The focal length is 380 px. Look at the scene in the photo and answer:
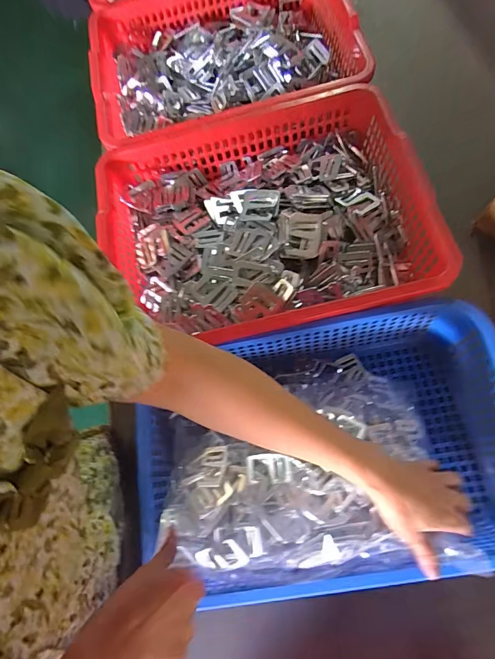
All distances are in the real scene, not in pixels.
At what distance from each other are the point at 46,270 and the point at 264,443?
258mm

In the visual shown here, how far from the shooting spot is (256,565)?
42.7 cm

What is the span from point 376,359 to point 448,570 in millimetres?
280

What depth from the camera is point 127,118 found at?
0.793 metres

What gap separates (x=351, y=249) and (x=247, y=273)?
167 mm

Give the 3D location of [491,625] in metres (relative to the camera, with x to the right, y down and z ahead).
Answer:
(0.283, 0.344, 0.442)

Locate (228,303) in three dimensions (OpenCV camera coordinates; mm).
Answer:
(-28, -40, 575)

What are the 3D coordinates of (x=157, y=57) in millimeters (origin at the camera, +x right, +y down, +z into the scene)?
(-190, -572, 803)

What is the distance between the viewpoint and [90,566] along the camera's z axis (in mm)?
387

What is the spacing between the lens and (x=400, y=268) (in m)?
0.597

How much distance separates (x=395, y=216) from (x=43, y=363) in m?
0.556

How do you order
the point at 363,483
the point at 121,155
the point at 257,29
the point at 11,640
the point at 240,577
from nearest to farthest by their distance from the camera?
1. the point at 11,640
2. the point at 363,483
3. the point at 240,577
4. the point at 121,155
5. the point at 257,29

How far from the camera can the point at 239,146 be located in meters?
0.678

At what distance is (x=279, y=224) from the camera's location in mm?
608

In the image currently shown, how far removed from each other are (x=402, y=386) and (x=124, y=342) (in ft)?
1.545

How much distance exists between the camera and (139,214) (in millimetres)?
683

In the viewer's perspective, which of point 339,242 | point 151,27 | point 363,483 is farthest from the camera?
point 151,27

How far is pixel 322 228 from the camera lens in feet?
1.835

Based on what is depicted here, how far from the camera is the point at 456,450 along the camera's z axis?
52.5cm

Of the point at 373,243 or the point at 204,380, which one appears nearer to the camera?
the point at 204,380

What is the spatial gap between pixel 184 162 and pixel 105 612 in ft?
2.132

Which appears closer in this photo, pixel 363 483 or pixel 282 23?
pixel 363 483

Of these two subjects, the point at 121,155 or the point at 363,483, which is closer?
the point at 363,483
